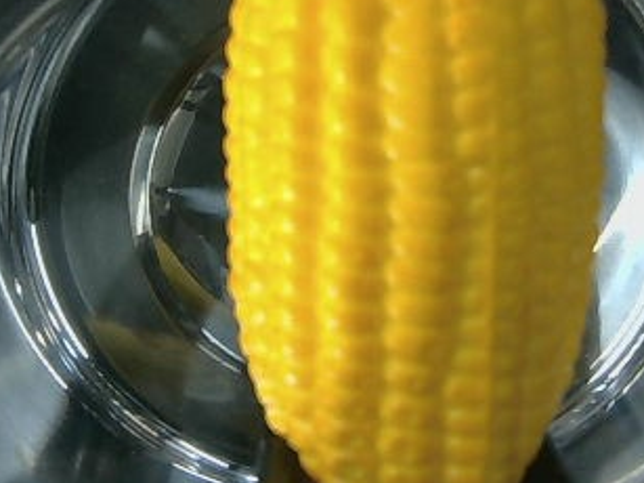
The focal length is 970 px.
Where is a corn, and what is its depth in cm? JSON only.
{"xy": [416, 38], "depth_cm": 11.6}
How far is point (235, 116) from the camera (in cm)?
12.9
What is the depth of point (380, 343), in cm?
12.2
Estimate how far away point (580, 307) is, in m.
0.132
